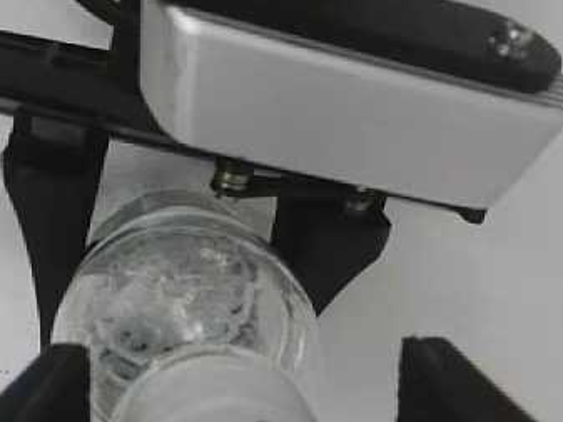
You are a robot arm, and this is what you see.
The real-world distance between the point at (166, 182) and the point at (283, 84) is approximately 0.15 m.
When the point at (243, 324) and the point at (166, 182) are compared by camera distance, the farther is the point at (166, 182).
The camera sees the point at (89, 94) at a depth of 0.21 m.
Relative to the camera, the point at (490, 384) sits at a depth of 0.10 m.
